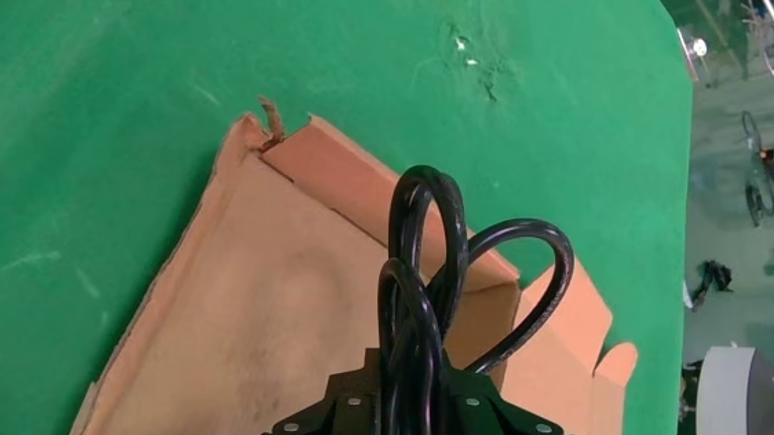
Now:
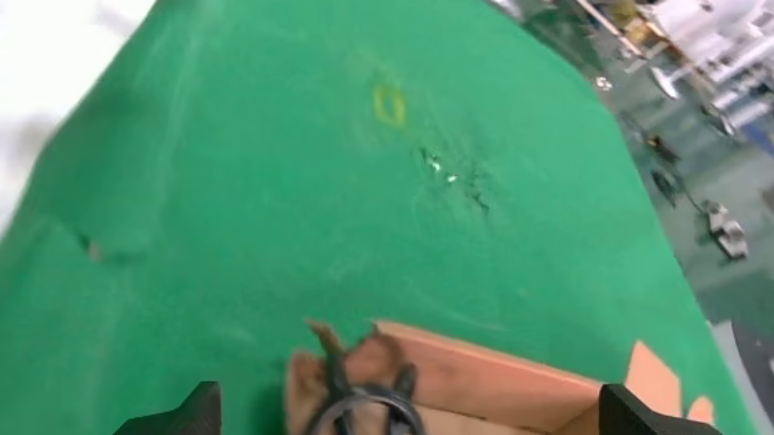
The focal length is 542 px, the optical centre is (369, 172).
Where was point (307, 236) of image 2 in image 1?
[302, 47]
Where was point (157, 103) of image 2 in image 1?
out of view
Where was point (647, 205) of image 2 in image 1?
[682, 175]
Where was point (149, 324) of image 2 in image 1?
[134, 52]
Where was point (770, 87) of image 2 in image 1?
out of view
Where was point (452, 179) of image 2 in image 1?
[471, 62]
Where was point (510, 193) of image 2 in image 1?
[528, 99]
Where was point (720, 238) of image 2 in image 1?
out of view
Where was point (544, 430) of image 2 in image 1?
hidden
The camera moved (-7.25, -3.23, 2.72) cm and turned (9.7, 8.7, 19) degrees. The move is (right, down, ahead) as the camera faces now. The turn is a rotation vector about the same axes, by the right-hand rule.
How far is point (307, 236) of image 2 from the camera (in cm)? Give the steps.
In image 1: (302, 47)
Lens distortion: small
With the camera's turn undone = (302, 47) rotated by (-9.7, -8.7, -19) degrees = (197, 179)
Disparity in x = 197 − 307 = -110 px
Pixels from centre = 197 − 369 = -172 px
Depth = (focal length × move right − pixels from centre × move ahead) / disparity = (542 × (-7.25) − (-172) × 2.72) / (-110) = (-3929.5 − (-467.84)) / (-110) = -3461.66 / (-110) = 31.5 cm
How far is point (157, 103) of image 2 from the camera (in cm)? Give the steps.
In image 1: out of view, so can't triangulate
Depth ≈ 25.8 cm
